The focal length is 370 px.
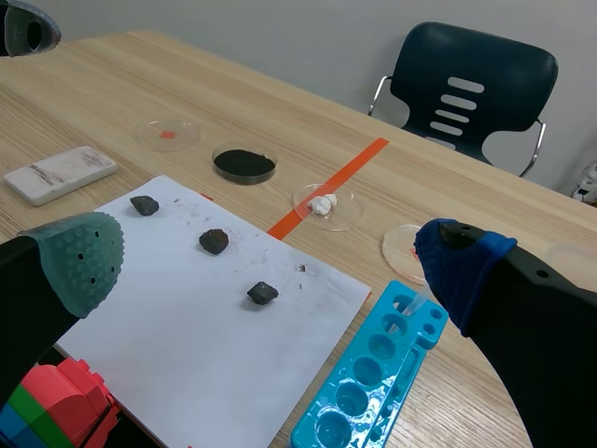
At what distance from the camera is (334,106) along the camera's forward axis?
0.703 metres

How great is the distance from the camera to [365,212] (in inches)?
18.62

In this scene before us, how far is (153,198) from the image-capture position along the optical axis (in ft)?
1.415

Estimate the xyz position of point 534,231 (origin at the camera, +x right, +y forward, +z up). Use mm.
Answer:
(318, 498, -12)

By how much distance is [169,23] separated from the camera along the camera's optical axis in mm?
1353

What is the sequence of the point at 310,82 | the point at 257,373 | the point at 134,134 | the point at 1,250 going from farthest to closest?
the point at 310,82, the point at 134,134, the point at 257,373, the point at 1,250

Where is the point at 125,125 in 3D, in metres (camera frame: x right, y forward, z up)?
(-0.268, 0.542, 0.145)

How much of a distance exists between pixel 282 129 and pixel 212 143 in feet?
0.410

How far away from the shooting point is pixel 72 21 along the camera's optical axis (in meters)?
1.455

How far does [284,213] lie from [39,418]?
30.0 centimetres

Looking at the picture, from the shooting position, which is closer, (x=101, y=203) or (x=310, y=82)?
(x=101, y=203)

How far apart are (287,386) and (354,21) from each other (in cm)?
118.7

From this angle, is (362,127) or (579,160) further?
(579,160)

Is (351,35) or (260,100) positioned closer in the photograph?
(260,100)

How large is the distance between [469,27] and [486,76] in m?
0.154

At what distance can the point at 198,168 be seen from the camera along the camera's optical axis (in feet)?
1.606

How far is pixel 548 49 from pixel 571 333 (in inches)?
51.87

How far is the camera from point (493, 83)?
1.100m

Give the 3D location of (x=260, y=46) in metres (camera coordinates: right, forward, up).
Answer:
(-0.158, 1.311, 0.636)

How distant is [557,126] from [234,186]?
123.0cm

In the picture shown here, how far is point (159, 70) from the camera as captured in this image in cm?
70.8

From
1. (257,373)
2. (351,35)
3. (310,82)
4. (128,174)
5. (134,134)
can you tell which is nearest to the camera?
(257,373)

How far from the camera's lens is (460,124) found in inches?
48.90
